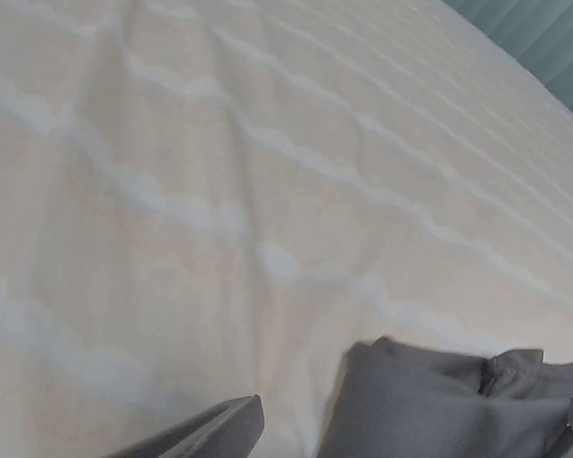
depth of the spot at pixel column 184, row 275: 142 mm
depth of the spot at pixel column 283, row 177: 192 mm
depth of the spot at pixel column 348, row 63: 306 mm
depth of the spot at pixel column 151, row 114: 180 mm
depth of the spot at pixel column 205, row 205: 163 mm
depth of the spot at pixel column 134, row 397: 109 mm
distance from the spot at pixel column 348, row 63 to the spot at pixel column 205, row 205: 227 mm
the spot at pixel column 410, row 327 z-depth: 162 mm
